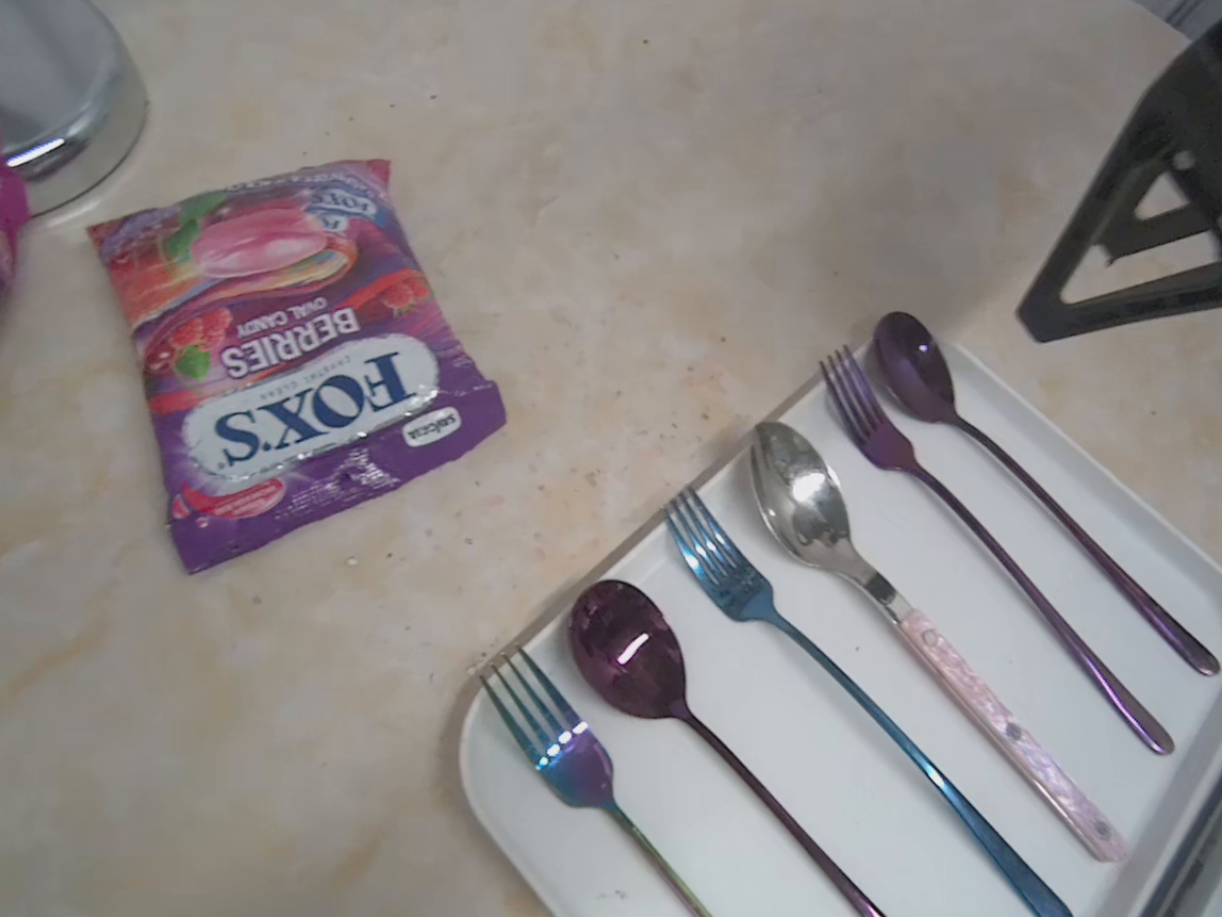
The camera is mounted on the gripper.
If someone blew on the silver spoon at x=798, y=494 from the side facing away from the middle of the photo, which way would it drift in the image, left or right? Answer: left
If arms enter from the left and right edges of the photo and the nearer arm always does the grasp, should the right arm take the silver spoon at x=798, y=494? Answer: yes
